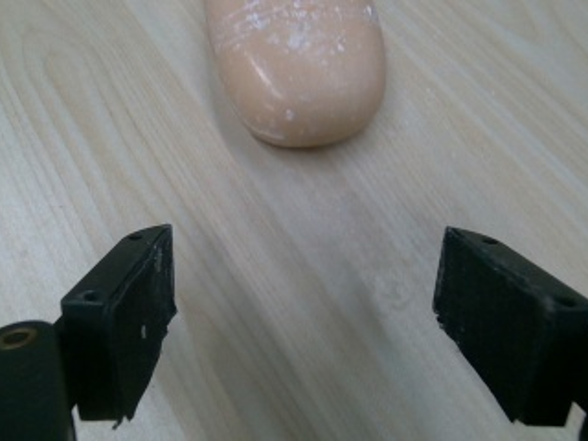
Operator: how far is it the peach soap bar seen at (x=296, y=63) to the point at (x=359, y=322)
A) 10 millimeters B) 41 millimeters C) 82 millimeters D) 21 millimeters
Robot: C
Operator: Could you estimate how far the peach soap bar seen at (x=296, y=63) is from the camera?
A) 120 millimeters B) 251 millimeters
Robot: A
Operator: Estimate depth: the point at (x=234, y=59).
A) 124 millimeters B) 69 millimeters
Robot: A
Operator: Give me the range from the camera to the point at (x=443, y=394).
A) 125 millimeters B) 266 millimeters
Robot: A
